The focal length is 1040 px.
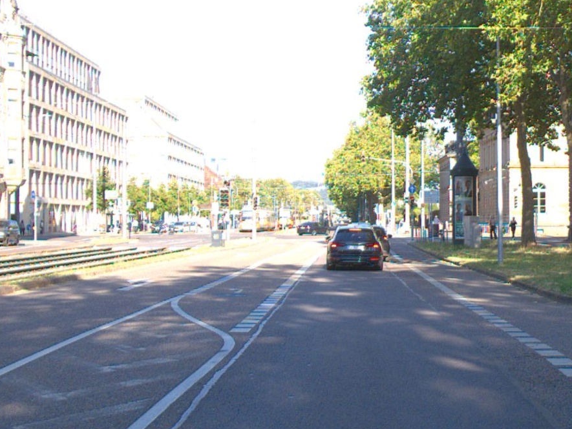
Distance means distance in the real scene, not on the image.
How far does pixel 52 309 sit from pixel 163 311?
1.94 metres

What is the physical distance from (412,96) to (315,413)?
39.9 meters

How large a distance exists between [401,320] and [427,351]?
4.30 m

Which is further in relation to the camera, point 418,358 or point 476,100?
point 476,100

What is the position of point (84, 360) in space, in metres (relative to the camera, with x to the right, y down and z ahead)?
(-2.02, 1.41, 10.89)

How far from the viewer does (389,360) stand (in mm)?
10517

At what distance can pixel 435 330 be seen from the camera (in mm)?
13807

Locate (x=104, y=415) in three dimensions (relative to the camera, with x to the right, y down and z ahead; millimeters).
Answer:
(-1327, 1415, 7929)

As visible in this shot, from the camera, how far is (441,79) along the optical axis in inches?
1741

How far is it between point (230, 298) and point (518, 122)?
31.8 metres

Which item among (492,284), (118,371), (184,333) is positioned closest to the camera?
(118,371)

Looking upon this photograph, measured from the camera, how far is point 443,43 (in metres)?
39.7

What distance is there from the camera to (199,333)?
1367 centimetres

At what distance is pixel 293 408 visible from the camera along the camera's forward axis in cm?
808

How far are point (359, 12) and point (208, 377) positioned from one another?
1767 inches

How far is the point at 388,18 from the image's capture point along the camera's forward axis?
47468 millimetres

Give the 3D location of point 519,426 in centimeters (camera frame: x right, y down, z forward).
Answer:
(164, 142, 720)

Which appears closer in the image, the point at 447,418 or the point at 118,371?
the point at 447,418

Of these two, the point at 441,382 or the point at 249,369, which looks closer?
the point at 441,382

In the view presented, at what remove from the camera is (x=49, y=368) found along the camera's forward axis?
10.4 meters

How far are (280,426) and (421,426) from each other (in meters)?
0.98

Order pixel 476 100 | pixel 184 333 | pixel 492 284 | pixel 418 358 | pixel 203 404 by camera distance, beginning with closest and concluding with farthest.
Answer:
pixel 203 404 → pixel 418 358 → pixel 184 333 → pixel 492 284 → pixel 476 100

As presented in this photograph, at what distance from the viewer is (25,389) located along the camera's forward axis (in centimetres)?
920
